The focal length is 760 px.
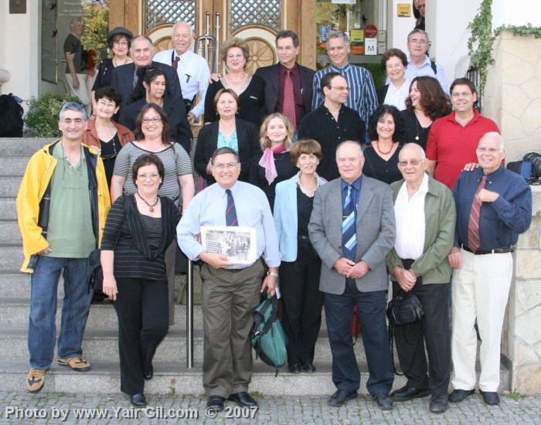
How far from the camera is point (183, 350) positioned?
6070mm

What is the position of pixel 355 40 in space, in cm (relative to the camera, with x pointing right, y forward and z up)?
(122, 1095, 246)

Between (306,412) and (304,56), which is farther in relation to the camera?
(304,56)

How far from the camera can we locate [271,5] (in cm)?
1014

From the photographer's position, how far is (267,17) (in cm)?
1013

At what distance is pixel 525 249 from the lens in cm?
565

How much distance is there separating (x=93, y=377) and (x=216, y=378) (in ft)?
3.23

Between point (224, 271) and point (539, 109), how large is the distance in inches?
130

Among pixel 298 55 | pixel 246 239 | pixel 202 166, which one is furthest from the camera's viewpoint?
pixel 298 55

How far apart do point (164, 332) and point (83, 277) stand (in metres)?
0.81

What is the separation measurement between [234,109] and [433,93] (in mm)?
1654

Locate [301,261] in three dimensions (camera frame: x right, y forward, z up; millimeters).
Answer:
(224, 5602, -360)

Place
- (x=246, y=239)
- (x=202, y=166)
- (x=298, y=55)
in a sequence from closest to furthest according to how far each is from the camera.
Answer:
(x=246, y=239)
(x=202, y=166)
(x=298, y=55)

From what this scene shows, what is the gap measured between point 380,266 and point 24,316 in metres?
3.01

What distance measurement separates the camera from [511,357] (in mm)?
5742

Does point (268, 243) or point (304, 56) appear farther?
point (304, 56)

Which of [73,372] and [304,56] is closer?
[73,372]

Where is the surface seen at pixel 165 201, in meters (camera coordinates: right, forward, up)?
(-0.74, 5.40, 0.08)

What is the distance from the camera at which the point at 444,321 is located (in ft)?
17.6

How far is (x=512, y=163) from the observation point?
6.35m

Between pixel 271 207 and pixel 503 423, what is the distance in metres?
2.28

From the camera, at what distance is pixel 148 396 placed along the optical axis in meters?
5.62

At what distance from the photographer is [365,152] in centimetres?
600
